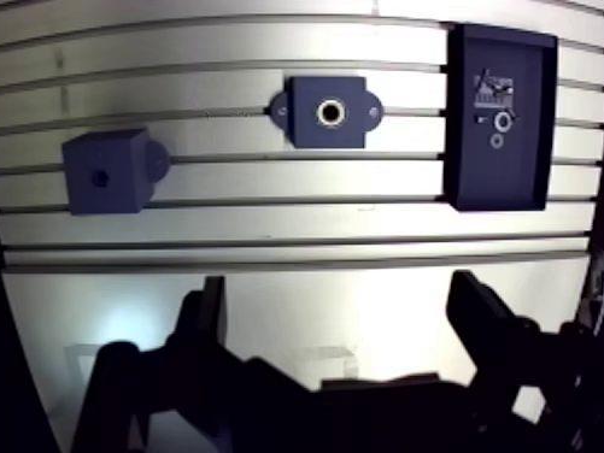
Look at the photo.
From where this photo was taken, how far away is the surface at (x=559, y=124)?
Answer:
0.513 m or so.
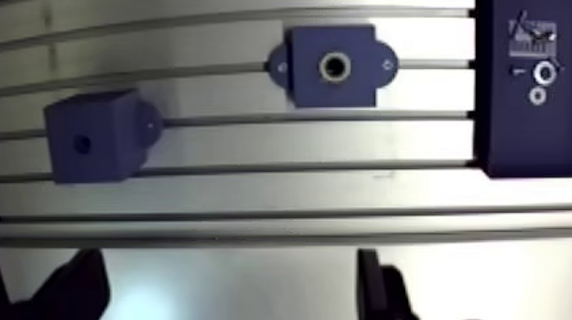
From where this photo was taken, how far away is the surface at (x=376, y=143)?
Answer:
0.500 m or so.
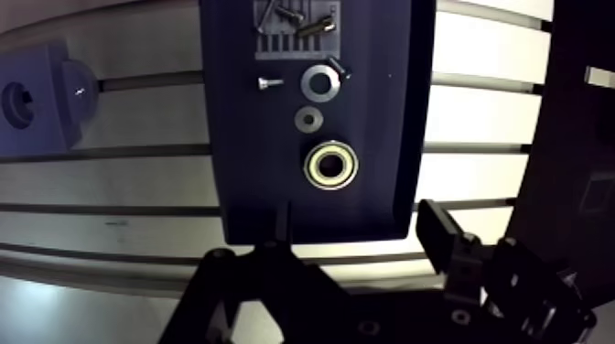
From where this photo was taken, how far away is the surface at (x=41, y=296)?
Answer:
0.285 m or so.
